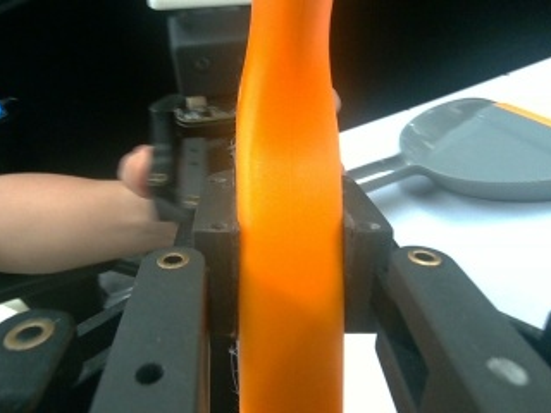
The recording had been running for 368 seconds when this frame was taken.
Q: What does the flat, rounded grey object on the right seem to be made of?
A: Plastic
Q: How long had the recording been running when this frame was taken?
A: It had been running for 368 seconds.
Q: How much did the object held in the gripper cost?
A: Can't tell from the photo
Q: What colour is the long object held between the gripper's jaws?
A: Bright orange
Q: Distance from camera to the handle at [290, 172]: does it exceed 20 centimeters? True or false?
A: false
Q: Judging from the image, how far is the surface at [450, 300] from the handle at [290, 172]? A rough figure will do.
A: 4 centimeters
